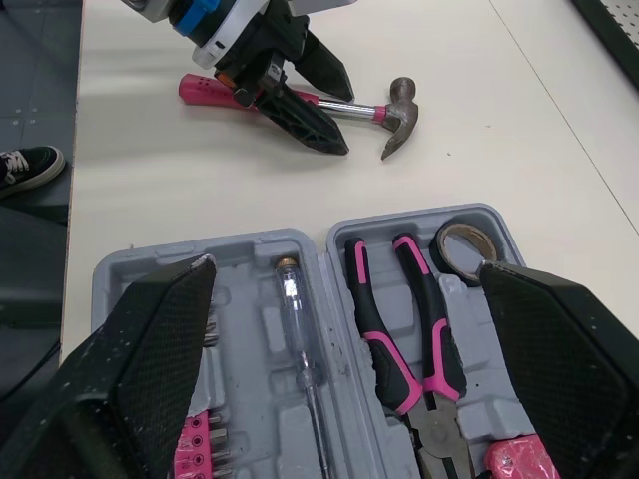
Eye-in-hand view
> In this picture, how far from the camera is point (x=98, y=211)?
Its depth is about 24.7 cm.
> distance from camera to point (x=400, y=286)?
Looks like 23.3 cm.
> From this vantage point, how far off is point (x=305, y=171)?
Maybe 27.7 cm.
> How far into the scene is point (x=170, y=414), counting from the camera?
It's about 7.1 cm away.
> Find the depth of point (x=219, y=159).
About 27.4 cm from the camera.
> Range to point (x=376, y=424)?
Approximately 19.0 cm.
> How far off is point (x=276, y=68) from whoever took this picture?
The camera is 24.0 cm from point (x=276, y=68).
